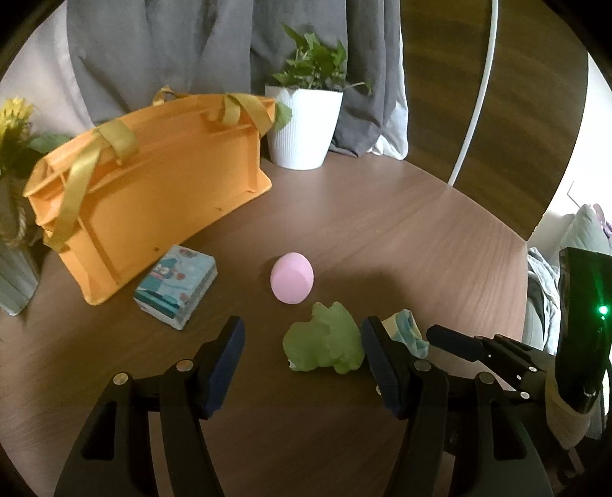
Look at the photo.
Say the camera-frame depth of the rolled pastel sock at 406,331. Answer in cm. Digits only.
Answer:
15.4
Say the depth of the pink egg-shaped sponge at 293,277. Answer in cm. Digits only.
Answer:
19.1
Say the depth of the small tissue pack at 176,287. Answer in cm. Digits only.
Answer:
17.4
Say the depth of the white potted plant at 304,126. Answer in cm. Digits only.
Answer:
33.9
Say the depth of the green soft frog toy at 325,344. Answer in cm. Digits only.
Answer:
14.8
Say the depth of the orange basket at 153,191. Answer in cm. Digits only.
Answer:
18.2
